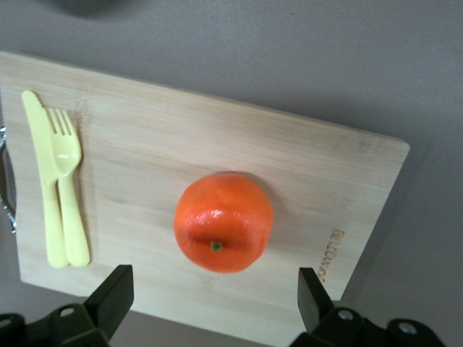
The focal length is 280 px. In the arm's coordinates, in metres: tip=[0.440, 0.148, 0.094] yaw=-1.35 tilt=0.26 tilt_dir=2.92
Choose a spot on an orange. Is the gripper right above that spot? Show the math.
Orange: at (223, 220)
Spot straight below the gripper: (224, 250)
Offset right in the picture ≈ 0.000 m
Offset up in the picture ≈ 0.024 m
Picture right, in the arm's axes = (cos(yaw), sin(yaw)) = (cos(-1.35), sin(-1.35)) = (0.219, -0.976)
Picture up, in the arm's axes = (-sin(yaw), cos(yaw)) = (0.976, 0.219)
Move = offset right × picture right + offset up × picture up = 0.000 × (0.219, -0.976) + 0.024 × (0.976, 0.219) = (0.023, 0.005) m
Goal = tip + move = (0.440, 0.148) + (0.023, 0.005) = (0.463, 0.153) m
Length of the move = √(0.023² + 0.005²) = 0.024 m
Lined up (within 0.02 m)? 0.024 ≥ 0.02, so no
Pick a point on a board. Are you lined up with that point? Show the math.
Board: at (217, 136)
Spot straight below the gripper: (224, 250)
Offset right in the picture ≈ -0.011 m
Offset up in the picture ≈ 0.070 m
Picture right, in the arm's axes = (cos(yaw), sin(yaw)) = (cos(-1.35), sin(-1.35)) = (0.219, -0.976)
Picture up, in the arm's axes = (-sin(yaw), cos(yaw)) = (0.976, 0.219)
Move = offset right × picture right + offset up × picture up = -0.011 × (0.219, -0.976) + 0.070 × (0.976, 0.219) = (0.066, 0.026) m
Goal = tip + move = (0.440, 0.148) + (0.066, 0.026) = (0.506, 0.174) m
Length of the move = √(0.066² + 0.026²) = 0.071 m
Lined up (within 0.02 m)? 0.071 ≥ 0.02, so no
